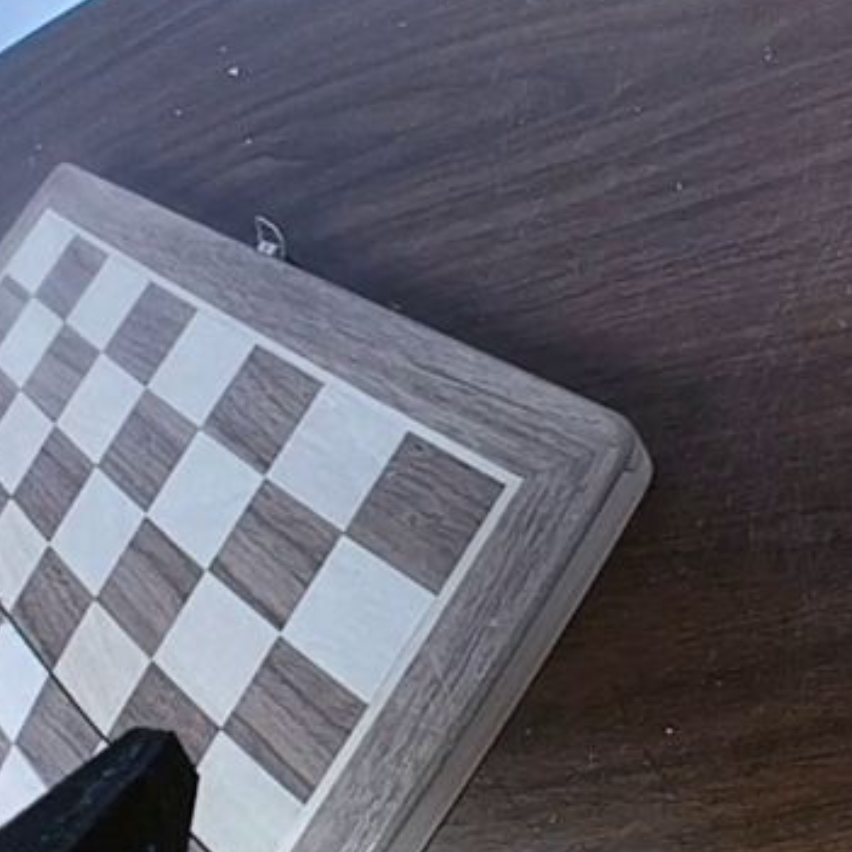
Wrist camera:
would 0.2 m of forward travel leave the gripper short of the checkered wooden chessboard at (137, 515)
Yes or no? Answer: No.
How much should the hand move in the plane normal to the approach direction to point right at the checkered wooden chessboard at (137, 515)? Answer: 0.113 m to the left, 0.044 m down.
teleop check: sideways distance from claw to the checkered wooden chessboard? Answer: 0.113 m to the left.
